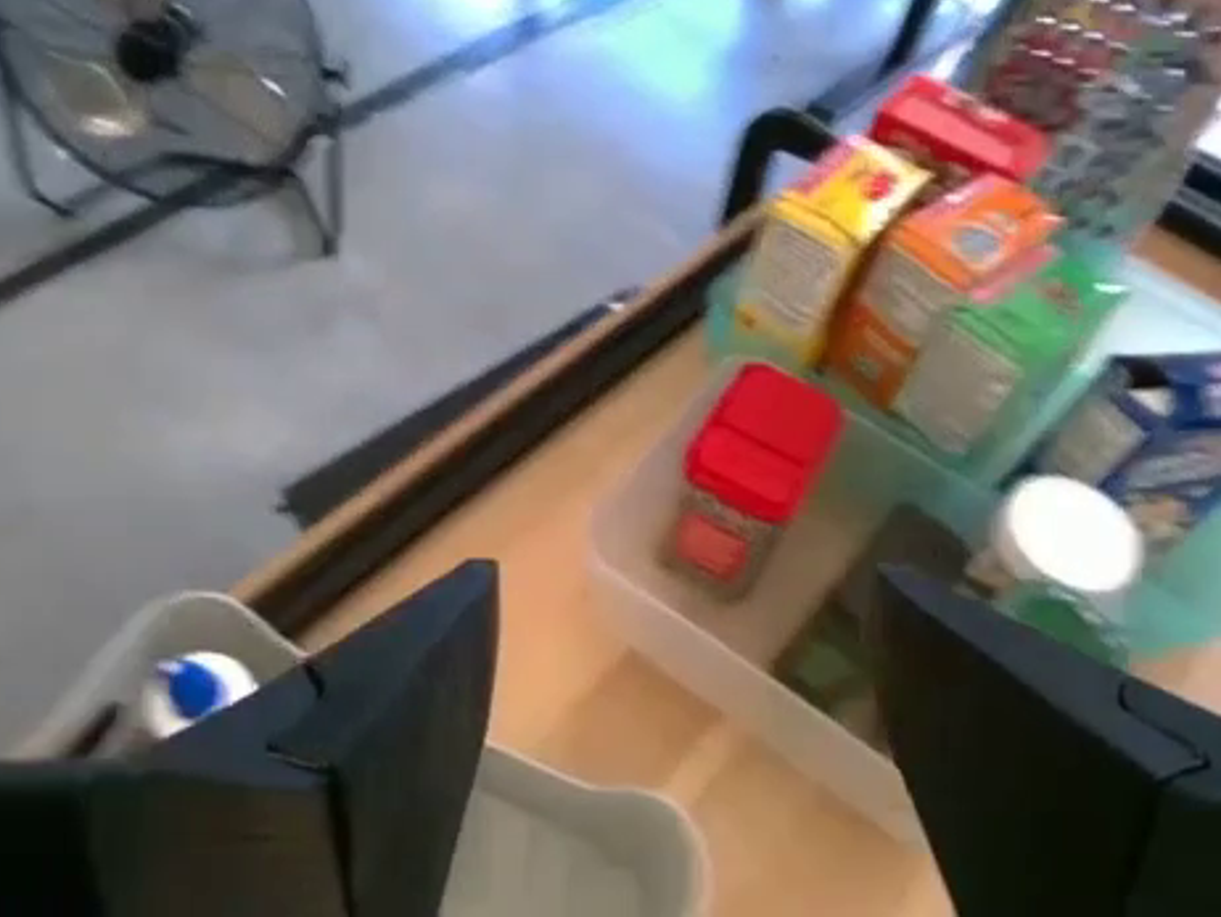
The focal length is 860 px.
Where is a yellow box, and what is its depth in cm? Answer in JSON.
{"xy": [836, 207], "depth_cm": 34.6}
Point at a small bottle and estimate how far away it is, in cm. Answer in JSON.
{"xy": [202, 680], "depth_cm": 23.9}
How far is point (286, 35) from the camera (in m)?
1.411
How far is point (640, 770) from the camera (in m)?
0.339
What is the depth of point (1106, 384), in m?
0.314
